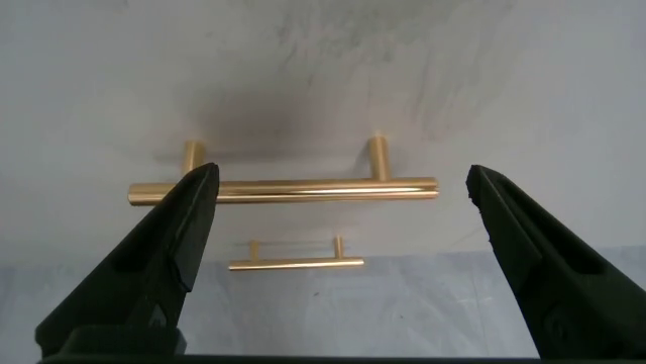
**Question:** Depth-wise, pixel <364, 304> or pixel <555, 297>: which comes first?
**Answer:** pixel <555, 297>

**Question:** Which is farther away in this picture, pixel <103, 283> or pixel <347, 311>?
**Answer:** pixel <347, 311>

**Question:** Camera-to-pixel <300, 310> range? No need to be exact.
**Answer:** 519mm

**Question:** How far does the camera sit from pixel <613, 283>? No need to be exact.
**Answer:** 78mm

